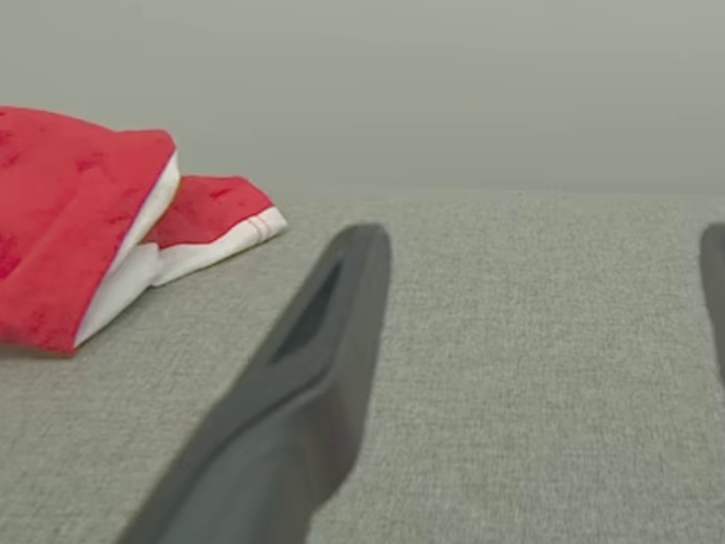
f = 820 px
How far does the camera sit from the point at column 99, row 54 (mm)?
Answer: 767 millimeters
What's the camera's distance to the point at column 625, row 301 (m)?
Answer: 0.318 meters
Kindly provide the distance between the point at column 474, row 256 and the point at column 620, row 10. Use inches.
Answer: 15.3 inches
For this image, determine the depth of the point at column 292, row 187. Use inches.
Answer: 18.0 inches
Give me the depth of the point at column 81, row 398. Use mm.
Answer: 308 millimeters
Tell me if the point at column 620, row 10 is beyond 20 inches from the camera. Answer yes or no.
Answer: Yes
